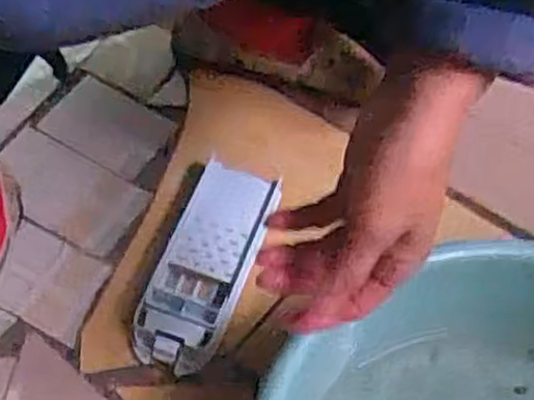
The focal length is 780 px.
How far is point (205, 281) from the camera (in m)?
0.624
